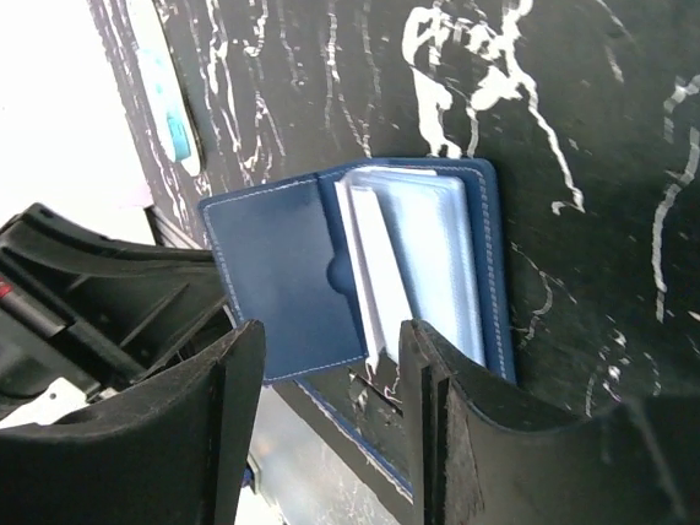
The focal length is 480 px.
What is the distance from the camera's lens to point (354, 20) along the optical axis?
0.651 feet

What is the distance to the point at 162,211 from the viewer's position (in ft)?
2.202

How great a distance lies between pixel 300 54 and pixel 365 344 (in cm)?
15.0

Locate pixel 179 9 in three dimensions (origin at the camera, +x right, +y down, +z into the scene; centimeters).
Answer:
(-12.2, -18.2, 34.9)

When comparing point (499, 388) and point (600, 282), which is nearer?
point (499, 388)

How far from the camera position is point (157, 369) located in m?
0.269

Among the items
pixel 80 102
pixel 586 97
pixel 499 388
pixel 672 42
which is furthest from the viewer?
pixel 80 102

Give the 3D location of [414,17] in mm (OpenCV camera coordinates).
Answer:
(23, -87, 172)

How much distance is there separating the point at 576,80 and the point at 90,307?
0.243 metres

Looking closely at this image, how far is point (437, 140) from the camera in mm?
185

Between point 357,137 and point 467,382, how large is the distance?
0.524 feet

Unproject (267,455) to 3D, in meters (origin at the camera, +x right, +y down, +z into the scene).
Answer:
(-0.121, 0.285, 0.707)

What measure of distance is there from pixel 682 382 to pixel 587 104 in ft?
0.278

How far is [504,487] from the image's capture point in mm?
55

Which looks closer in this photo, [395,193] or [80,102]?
[395,193]

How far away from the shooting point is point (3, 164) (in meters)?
0.597

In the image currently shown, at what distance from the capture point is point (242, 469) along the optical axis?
0.378 feet

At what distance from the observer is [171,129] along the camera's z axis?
427 mm

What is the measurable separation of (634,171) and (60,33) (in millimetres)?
667

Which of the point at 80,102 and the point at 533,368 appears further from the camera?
the point at 80,102

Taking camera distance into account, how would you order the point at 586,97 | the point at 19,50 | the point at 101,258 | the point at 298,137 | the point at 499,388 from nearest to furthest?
1. the point at 499,388
2. the point at 586,97
3. the point at 101,258
4. the point at 298,137
5. the point at 19,50

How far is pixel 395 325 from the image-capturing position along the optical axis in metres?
0.227

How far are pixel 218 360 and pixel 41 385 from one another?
208 millimetres
